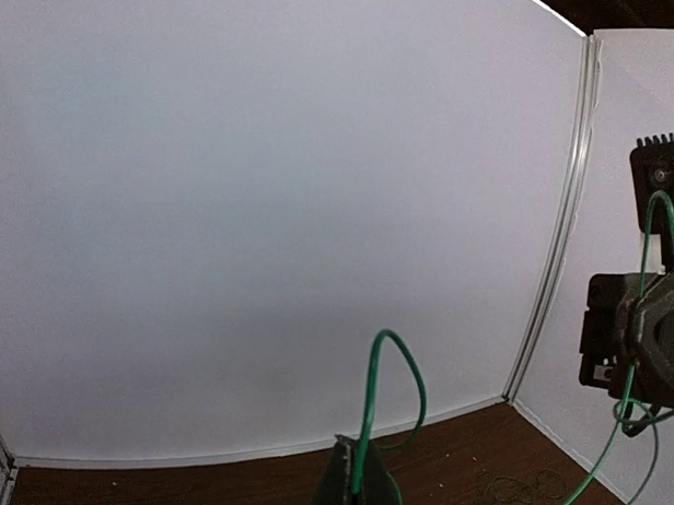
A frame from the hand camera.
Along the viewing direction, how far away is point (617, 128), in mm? 606 mm
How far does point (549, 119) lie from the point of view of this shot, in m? 0.659 m
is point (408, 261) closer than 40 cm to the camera no
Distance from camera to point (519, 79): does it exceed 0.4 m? yes
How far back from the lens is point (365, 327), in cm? 63.6 cm
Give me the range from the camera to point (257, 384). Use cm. 58.9 cm
